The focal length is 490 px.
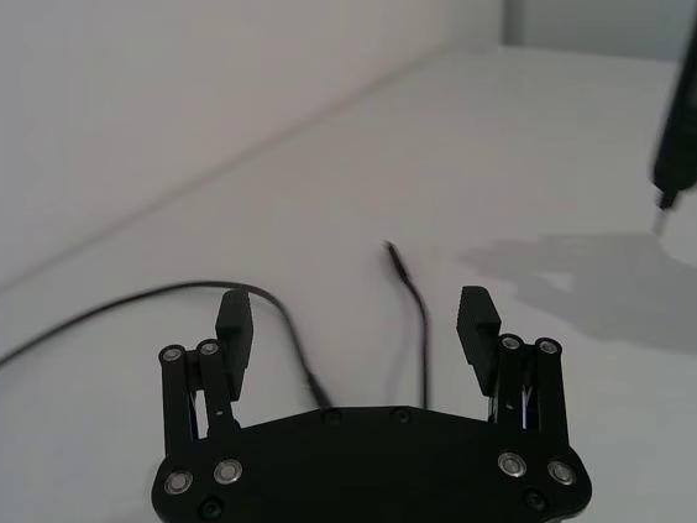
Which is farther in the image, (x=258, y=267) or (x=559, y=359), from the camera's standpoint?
(x=258, y=267)

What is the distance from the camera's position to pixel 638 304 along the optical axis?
29.0 cm

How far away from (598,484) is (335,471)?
0.160 m

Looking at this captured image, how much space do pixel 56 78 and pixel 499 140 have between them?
0.382m

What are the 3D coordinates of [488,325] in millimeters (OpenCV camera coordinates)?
(44, 20, 153)

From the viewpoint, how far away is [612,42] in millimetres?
685

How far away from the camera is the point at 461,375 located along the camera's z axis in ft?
0.832

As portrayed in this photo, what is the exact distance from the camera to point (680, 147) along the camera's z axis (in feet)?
0.793

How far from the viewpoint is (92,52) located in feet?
1.108

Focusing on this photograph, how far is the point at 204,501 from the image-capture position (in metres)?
0.094

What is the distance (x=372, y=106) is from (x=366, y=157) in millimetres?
129

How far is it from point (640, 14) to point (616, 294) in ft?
1.797

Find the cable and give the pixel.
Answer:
[425,331]

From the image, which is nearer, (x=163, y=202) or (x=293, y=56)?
(x=163, y=202)

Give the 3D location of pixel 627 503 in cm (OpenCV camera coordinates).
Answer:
(11.3, 9.8, 20.0)

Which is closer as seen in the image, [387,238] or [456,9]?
[387,238]

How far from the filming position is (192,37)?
395 millimetres

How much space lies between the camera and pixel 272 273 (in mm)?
333
